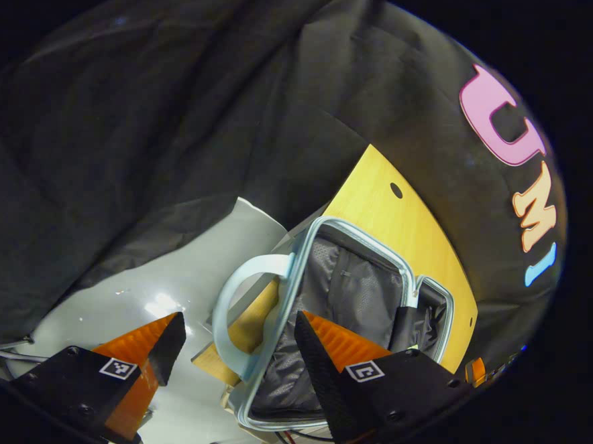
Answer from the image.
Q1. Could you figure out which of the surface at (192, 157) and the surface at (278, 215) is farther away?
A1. The surface at (278, 215) is farther.

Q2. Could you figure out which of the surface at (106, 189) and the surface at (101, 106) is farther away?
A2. The surface at (106, 189) is farther.

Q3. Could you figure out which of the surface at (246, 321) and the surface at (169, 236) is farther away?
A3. The surface at (169, 236) is farther.

